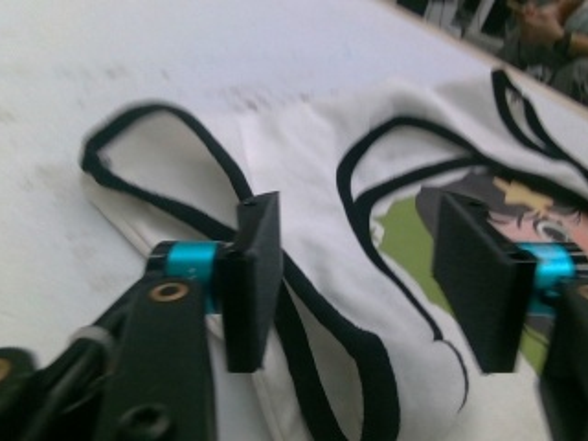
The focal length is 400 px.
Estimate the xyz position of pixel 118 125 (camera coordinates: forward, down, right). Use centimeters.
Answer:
(21.1, -4.9, -9.0)

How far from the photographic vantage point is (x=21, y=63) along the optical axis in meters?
0.241

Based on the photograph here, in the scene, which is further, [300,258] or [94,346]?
[300,258]

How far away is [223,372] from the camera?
0.426 ft

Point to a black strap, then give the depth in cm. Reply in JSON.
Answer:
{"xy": [296, 340], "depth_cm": 13.0}

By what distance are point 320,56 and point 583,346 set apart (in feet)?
1.137

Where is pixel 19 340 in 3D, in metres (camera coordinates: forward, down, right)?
(0.125, 0.036, -0.082)

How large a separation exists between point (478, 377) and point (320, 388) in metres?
0.062

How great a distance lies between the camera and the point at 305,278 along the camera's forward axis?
0.528ft

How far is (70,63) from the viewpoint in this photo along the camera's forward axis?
0.254 metres

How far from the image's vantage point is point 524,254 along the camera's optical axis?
0.241 feet

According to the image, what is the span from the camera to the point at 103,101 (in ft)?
0.755

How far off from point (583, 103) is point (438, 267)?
5.413 ft

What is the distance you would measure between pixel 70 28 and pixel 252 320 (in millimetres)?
299

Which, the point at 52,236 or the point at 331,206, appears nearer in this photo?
the point at 52,236

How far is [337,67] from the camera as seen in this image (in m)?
0.348

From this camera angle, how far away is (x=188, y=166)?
0.662 feet
